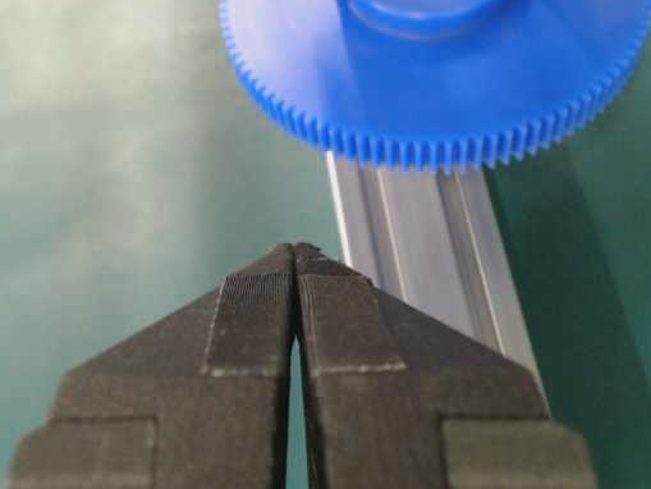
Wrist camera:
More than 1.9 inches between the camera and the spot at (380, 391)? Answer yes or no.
Yes
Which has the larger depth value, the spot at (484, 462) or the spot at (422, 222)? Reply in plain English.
Given the spot at (484, 462) and the spot at (422, 222), the farther one from the lens is the spot at (422, 222).
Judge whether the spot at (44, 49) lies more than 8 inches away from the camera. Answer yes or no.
Yes
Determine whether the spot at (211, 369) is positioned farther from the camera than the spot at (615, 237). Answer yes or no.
No
